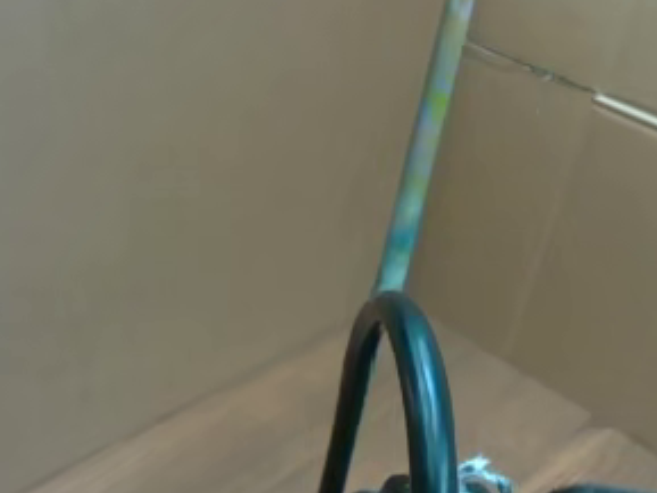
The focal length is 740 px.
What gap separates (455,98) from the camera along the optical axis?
42.23 inches

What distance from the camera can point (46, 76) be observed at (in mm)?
644

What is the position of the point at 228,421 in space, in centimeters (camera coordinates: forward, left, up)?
(95.5, 12.1, -21.9)

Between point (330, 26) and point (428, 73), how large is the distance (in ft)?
0.76

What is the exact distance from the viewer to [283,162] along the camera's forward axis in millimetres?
896

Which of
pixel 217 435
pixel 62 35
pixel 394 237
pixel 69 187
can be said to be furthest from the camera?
pixel 394 237

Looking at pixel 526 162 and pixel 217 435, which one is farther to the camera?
pixel 526 162

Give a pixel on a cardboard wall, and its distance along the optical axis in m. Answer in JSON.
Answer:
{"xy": [60, 185], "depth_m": 0.701}

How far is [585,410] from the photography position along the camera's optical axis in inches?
41.47

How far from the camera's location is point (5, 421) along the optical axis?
30.49 inches

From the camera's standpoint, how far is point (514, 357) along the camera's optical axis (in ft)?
3.68

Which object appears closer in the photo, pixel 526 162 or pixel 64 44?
pixel 64 44

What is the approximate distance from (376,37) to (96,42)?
1.199 feet

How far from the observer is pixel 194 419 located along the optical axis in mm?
948

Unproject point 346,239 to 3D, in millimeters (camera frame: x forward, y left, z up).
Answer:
(1066, -30, 10)

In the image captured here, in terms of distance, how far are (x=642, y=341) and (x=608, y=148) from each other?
0.27m

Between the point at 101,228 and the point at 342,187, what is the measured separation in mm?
348

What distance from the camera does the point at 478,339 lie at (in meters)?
1.16
